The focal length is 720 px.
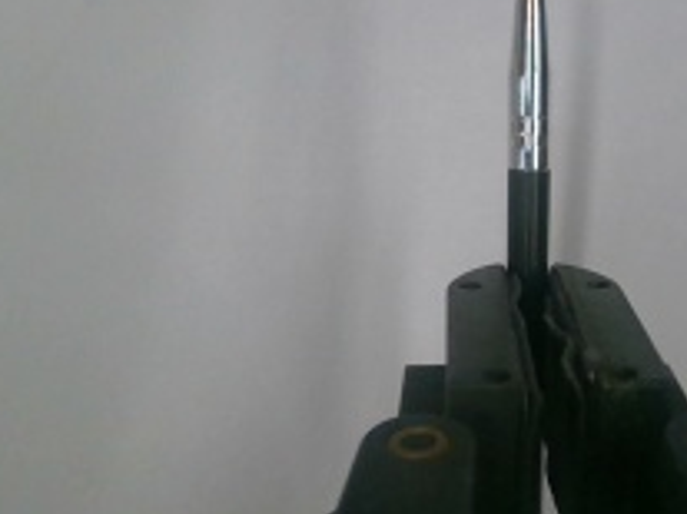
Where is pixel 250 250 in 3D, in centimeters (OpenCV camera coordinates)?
(-1.9, -0.1, 16.3)

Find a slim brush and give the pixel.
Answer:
(529,64)

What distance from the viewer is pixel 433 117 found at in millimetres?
166

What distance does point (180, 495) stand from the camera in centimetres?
15.7

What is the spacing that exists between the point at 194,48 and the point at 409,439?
0.128m

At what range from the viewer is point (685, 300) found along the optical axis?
0.156m

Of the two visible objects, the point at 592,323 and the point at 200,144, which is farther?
the point at 200,144

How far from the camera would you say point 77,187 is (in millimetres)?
167

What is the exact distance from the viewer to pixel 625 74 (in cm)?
16.5

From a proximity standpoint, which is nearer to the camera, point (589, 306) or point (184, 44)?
point (589, 306)

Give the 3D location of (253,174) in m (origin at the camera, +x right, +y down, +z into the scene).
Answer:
(-0.019, -0.018, 0.166)

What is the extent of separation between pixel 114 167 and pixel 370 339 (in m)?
0.067

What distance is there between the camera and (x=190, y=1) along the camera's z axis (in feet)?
0.566

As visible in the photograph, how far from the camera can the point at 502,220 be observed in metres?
0.161

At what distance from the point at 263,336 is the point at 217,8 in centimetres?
7.5

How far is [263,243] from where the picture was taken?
0.163 meters

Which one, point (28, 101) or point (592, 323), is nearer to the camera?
point (592, 323)

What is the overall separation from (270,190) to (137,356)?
0.045 meters
